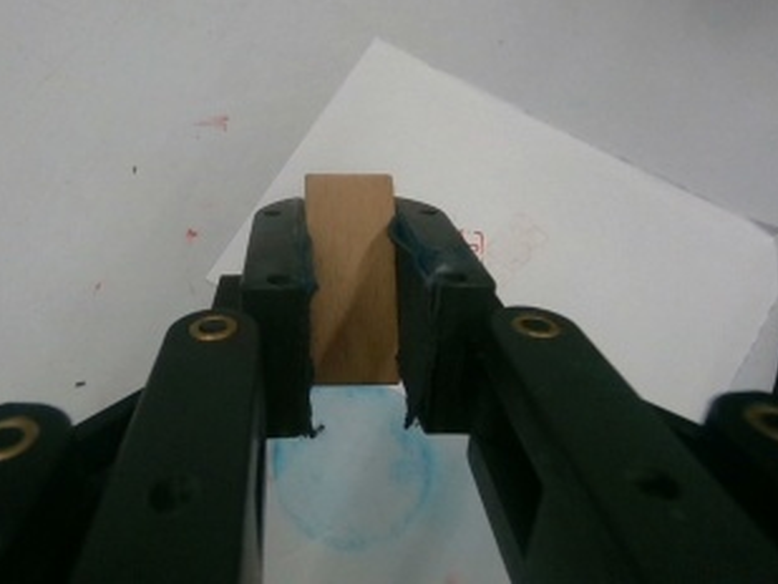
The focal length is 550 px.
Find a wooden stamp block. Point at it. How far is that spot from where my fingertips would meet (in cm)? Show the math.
Where the fingertips would meet: pixel (341, 258), depth: about 10.8 cm
Wooden stamp block: pixel (351, 275), depth: about 10.3 cm
Ahead = object depth - fingertip depth = 10.3 - 10.8 = -0.5 cm
Right of the fingertips: about 0.2 cm
Down from the fingertips: about 0.3 cm
Total distance = sqrt(ahead^2 + right^2 + down^2) = sqrt((-0.5)^2 + 0.2^2 + 0.3^2) = 0.6 cm
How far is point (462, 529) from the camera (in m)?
0.152
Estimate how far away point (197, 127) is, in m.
0.193
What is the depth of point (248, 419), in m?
0.062
